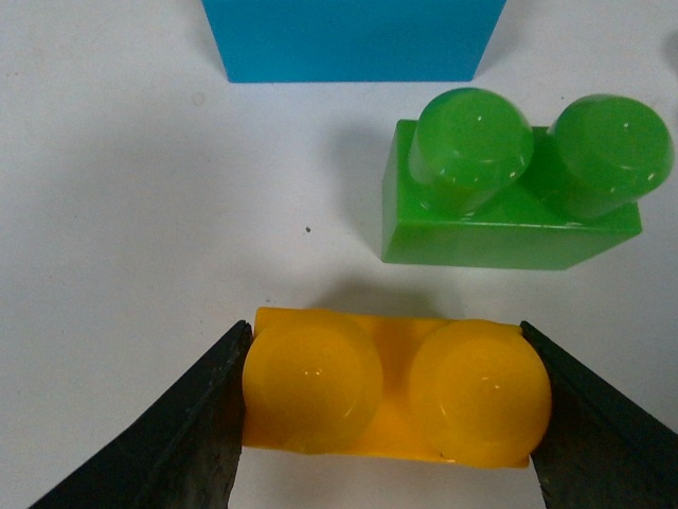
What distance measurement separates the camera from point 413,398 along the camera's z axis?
0.263 feet

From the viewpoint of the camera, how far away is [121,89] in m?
0.16

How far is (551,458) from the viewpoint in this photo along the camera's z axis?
8.3 centimetres

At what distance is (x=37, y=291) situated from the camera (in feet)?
0.45

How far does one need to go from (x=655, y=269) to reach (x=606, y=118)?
0.08 meters

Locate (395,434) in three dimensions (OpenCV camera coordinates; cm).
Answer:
(1.2, 3.5, 8.6)

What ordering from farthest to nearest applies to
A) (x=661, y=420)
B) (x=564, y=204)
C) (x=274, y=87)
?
(x=274, y=87) → (x=661, y=420) → (x=564, y=204)

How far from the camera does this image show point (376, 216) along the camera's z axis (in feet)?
0.48

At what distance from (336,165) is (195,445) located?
0.11 m

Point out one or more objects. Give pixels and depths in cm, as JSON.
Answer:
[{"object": "whole block", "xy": [392, 398], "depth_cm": 8.8}]

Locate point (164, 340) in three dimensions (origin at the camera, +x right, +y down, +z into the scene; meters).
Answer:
(-0.054, 0.025, 0.131)

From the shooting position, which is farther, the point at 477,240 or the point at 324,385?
the point at 477,240

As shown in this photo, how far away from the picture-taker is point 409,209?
0.349 ft

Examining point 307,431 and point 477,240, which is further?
point 477,240

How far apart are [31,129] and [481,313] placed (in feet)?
0.57

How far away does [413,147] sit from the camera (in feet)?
0.33

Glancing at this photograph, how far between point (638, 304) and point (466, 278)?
0.189 feet

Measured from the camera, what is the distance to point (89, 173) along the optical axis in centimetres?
15.0
